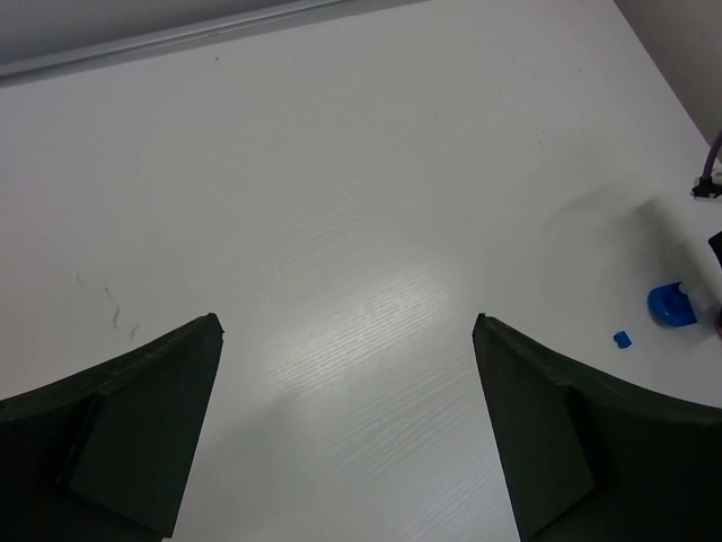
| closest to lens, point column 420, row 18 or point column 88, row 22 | point column 88, row 22 |
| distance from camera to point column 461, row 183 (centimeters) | 46.3 |
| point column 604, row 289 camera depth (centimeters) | 48.0 |
